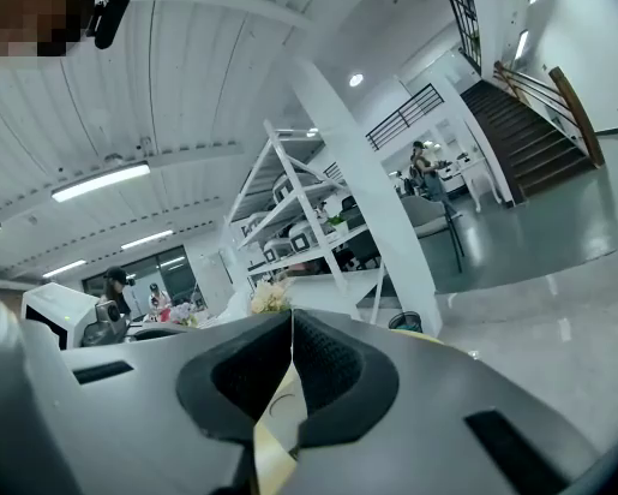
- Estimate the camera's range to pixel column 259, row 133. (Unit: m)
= 2.05
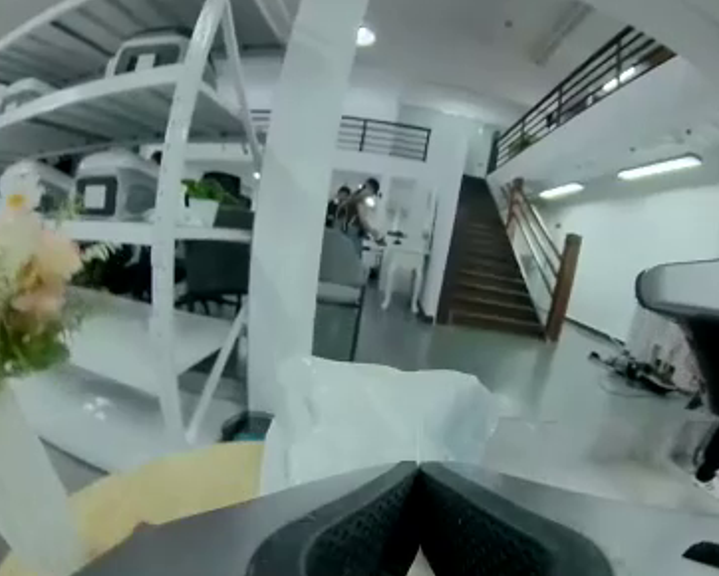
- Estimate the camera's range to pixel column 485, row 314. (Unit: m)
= 3.19
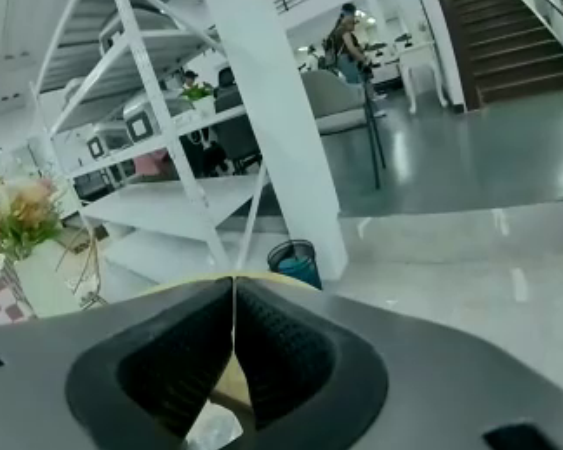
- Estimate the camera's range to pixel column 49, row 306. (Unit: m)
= 0.35
